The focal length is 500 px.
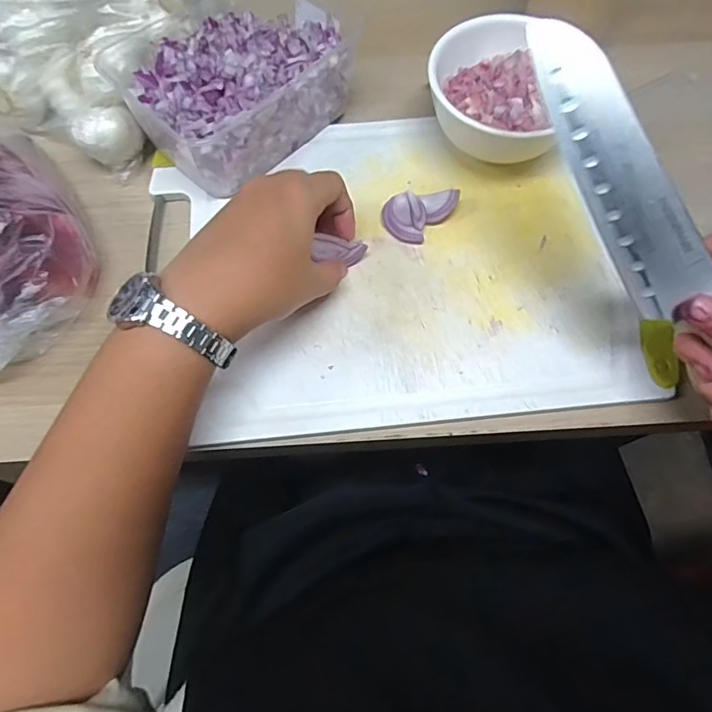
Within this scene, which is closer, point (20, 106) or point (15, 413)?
point (15, 413)

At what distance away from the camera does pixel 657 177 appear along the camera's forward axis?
251 millimetres

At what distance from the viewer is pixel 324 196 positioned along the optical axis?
0.984ft

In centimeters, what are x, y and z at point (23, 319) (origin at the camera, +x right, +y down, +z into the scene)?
(-20.4, -2.3, 30.5)

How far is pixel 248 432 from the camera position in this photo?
0.308m

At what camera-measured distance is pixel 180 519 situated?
0.469 m

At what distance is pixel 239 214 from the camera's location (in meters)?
0.261

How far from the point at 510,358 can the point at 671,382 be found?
10.1 centimetres

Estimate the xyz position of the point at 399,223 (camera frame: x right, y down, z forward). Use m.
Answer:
(0.031, -0.095, 0.357)

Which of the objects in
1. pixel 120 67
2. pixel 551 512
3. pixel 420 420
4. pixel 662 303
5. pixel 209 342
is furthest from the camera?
pixel 551 512

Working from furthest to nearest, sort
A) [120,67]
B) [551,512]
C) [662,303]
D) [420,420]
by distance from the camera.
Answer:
1. [551,512]
2. [120,67]
3. [420,420]
4. [662,303]

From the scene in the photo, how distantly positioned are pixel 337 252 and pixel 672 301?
0.656ft

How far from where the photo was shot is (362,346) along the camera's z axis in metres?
0.327

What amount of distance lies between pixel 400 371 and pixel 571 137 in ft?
0.528

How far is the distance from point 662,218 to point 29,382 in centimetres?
39.0

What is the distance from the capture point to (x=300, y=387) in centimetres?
31.6

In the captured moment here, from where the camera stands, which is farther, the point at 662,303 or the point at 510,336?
the point at 510,336

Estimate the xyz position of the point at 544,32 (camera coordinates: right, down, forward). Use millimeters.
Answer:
(94, -161, 247)

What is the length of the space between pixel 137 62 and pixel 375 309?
24.8 centimetres

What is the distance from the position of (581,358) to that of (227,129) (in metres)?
0.275

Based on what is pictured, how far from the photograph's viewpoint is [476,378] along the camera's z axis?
31.8 centimetres

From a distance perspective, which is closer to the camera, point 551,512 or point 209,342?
point 209,342

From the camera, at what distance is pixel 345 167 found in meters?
0.378
